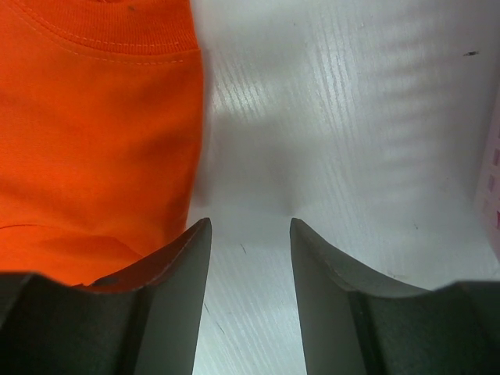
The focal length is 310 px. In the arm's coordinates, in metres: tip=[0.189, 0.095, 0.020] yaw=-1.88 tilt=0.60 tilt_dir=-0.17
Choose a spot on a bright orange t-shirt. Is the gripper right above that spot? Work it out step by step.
Bright orange t-shirt: pixel (101, 77)
Going straight down, the gripper lands at: (250, 218)
Offset right in the image: about -0.066 m
Offset up in the image: about 0.070 m
Image right, in the arm's axes = (cos(yaw), sin(yaw)) = (cos(-1.88), sin(-1.88)) = (-0.304, -0.953)
Image up, in the arm's axes = (-sin(yaw), cos(yaw)) = (0.953, -0.304)
Move = offset right * image right + offset up * image up = -0.066 * (-0.304, -0.953) + 0.070 * (0.953, -0.304) = (0.087, 0.042) m
New position = tip + move = (0.189, 0.095) + (0.087, 0.042) = (0.276, 0.137) m
Distance to move = sqrt(0.087^2 + 0.042^2) = 0.097 m
Lined up (within 0.02 m)? 0.097 >= 0.02, so no
